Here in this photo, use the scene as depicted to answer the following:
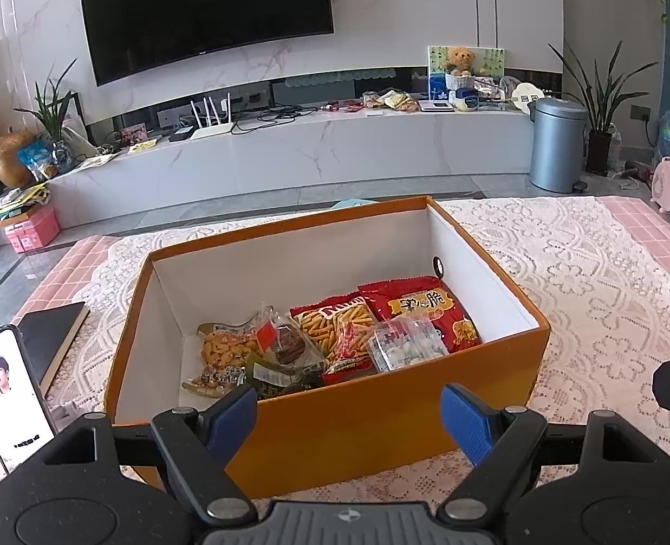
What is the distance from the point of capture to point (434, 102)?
70.25 inches

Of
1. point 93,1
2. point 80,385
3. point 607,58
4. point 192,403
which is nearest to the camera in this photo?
point 192,403

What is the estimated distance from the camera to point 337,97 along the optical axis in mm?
1900

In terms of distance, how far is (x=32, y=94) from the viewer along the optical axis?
1681mm

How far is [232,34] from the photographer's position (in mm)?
1588

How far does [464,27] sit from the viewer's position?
64.49 inches

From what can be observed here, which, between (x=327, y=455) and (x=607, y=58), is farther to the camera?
(x=607, y=58)

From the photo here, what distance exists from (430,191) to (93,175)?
5.399 ft

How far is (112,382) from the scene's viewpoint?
0.774 feet

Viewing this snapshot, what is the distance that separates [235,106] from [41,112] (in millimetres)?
1120

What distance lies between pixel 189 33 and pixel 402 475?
1959 mm

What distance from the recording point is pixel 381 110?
1.74 m

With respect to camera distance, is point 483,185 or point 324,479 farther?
point 483,185

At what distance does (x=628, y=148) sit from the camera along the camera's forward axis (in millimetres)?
1897

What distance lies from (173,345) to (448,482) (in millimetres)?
291

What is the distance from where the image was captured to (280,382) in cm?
35.7

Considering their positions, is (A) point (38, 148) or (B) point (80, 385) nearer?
(B) point (80, 385)

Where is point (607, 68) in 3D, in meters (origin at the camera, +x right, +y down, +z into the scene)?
(1.503, -1.173, 1.666)

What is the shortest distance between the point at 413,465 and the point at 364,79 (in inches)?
75.21

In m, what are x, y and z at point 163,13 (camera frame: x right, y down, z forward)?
(-0.811, -1.226, 1.492)

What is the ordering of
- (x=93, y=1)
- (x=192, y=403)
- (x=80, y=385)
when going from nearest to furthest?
(x=192, y=403)
(x=80, y=385)
(x=93, y=1)

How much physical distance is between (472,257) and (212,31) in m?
1.80

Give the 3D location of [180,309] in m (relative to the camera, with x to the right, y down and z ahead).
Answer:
(-0.167, 0.038, 0.412)
